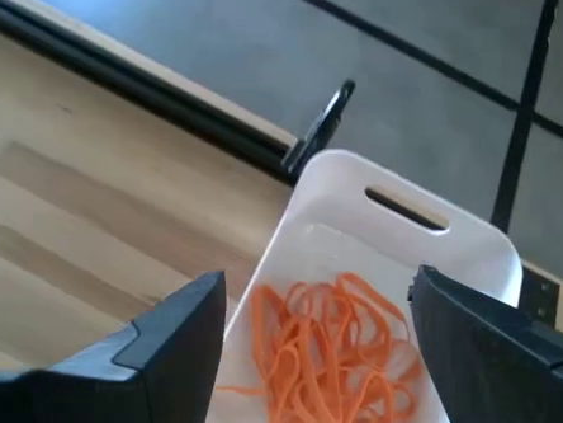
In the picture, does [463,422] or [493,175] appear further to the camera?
[493,175]

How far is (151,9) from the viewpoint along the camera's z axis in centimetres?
147.8

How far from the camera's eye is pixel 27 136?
0.287m

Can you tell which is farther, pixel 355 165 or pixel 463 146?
pixel 463 146

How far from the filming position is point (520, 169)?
1562 millimetres

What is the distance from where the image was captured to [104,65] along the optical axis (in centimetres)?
30.8

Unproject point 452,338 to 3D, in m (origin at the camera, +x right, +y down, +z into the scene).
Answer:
(0.034, 0.026, 0.082)

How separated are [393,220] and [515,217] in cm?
141.8

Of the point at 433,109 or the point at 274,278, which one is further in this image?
the point at 433,109

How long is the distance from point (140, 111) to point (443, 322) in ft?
0.943

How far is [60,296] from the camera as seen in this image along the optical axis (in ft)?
0.824

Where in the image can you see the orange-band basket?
(402, 240)

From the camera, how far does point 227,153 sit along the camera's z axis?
0.316 metres

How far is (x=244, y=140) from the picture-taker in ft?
1.002

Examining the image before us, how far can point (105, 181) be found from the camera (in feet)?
0.941

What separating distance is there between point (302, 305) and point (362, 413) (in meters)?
0.074

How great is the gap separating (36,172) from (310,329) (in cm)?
21.2

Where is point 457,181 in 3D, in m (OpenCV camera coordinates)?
(0.629, -0.109, 1.464)
